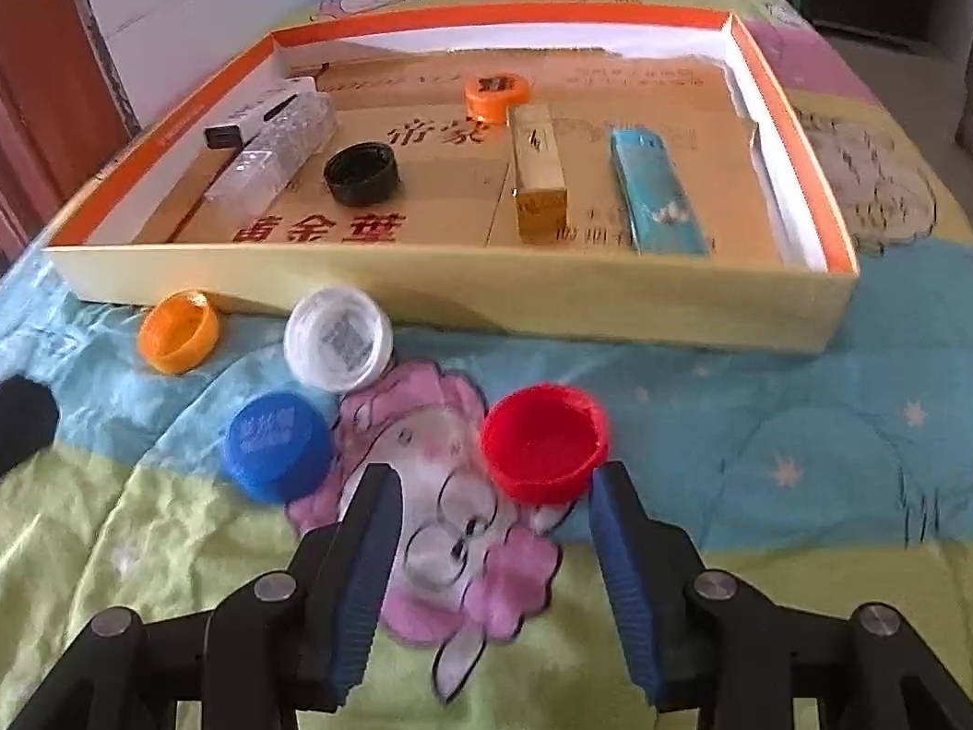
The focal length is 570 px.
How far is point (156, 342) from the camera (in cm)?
17.5
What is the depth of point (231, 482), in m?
0.144
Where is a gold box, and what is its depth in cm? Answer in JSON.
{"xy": [539, 185], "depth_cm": 18.6}
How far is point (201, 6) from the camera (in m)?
0.390
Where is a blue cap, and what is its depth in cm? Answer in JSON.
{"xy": [278, 444], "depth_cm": 13.8}
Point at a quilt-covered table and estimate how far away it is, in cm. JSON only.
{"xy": [832, 601], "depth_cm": 10.5}
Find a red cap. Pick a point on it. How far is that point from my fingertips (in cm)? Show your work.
Where the fingertips would meet: pixel (504, 487), depth ≈ 12.9 cm
Red cap: pixel (545, 441), depth ≈ 14.0 cm
Ahead = object depth - fingertip depth = 14.0 - 12.9 = 1.1 cm
Right of the fingertips ≈ 1.0 cm
Down from the fingertips ≈ -0.9 cm
Distance = √(ahead² + right² + down²) = √(1.1² + 1.0² + (-0.9)²) = 1.7 cm
